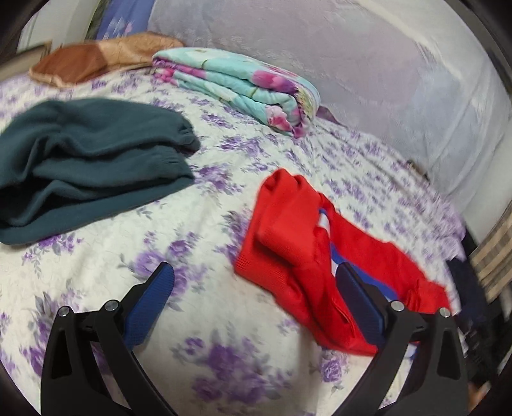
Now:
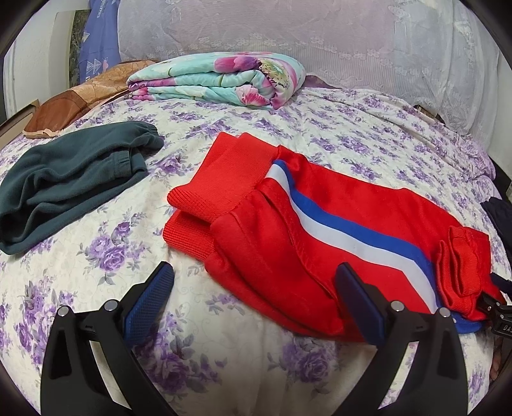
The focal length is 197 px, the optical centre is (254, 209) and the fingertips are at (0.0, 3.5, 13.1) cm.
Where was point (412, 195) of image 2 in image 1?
[395, 249]
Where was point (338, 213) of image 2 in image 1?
[347, 257]
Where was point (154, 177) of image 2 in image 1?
[206, 192]
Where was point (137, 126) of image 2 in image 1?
[181, 120]
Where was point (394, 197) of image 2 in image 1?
[383, 249]
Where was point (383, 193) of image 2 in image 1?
[376, 244]
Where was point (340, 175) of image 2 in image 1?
[351, 225]
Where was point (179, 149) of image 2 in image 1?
[224, 163]
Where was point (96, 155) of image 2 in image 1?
[139, 142]
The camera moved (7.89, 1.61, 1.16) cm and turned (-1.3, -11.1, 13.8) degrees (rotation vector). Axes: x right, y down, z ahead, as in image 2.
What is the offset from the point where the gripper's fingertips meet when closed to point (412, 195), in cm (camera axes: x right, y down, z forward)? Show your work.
In image 1: (395, 249)
Lens distortion: too large to triangulate
Depth ≈ 19.9 cm
Right of the camera ≈ 21.2 cm
Down from the camera ≈ -1.9 cm
Offset = (right, down, depth) − fingertips = (21.2, -1.9, 19.9) − (0.0, 3.5, 13.1) = (21.2, -5.4, 6.8) cm
Would the fingertips close on that exact spot? no
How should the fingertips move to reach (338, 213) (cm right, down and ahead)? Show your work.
In image 1: (347, 257)
Lens distortion: too large to triangulate
Depth ≈ 17.0 cm
Right of the camera ≈ 7.8 cm
Down from the camera ≈ 0.4 cm
Offset = (right, down, depth) − fingertips = (7.8, 0.4, 17.0) − (0.0, 3.5, 13.1) = (7.8, -3.1, 3.9) cm
Would the fingertips close on that exact spot? no
